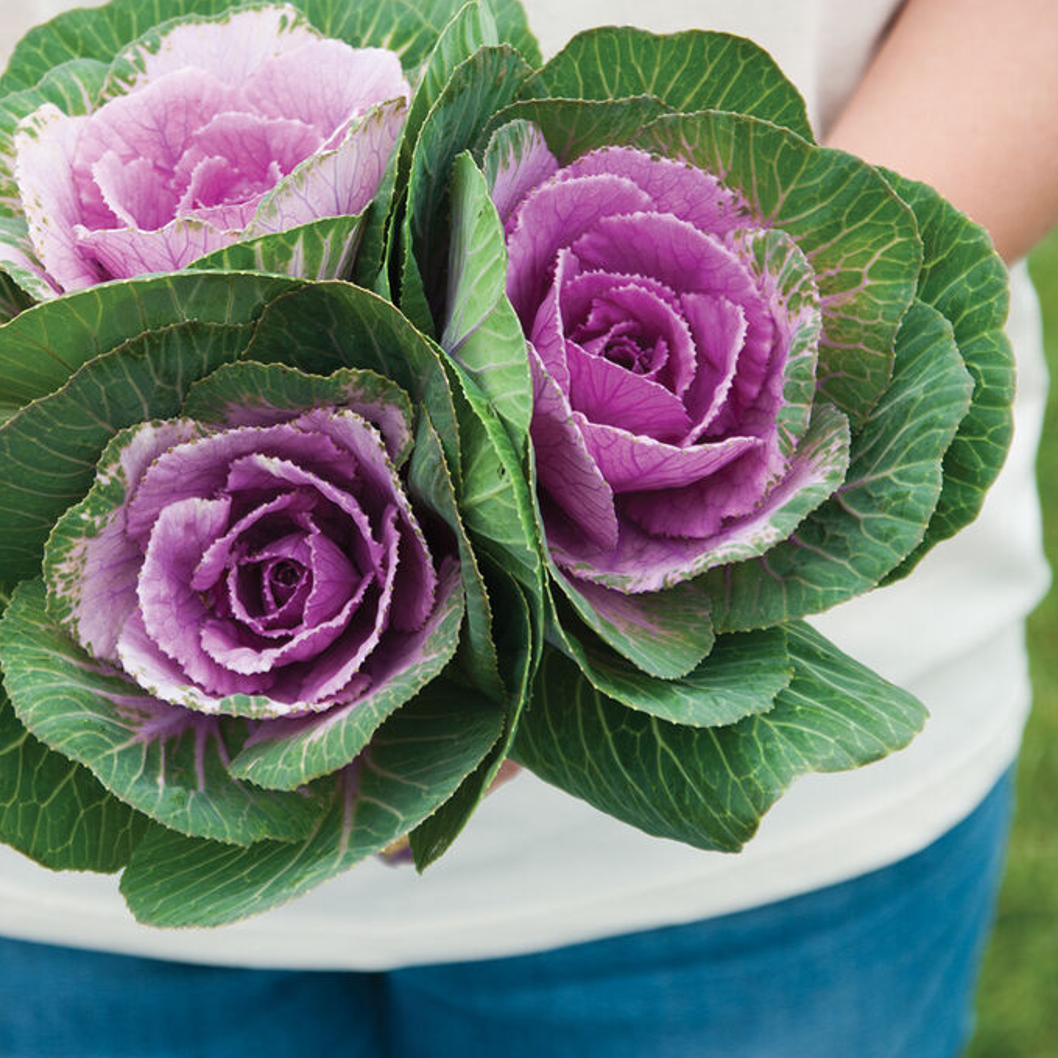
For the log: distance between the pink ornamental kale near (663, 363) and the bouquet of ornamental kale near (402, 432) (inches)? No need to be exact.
3 in

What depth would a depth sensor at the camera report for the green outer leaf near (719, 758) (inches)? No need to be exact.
21 in

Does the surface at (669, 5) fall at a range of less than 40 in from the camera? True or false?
True

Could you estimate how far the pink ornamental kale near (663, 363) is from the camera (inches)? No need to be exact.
20 in

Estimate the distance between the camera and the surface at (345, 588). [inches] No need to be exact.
20 in

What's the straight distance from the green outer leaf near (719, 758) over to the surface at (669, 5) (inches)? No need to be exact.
12 in

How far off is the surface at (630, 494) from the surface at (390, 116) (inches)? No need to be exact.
4 in

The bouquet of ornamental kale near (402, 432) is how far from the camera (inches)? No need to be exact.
20 in

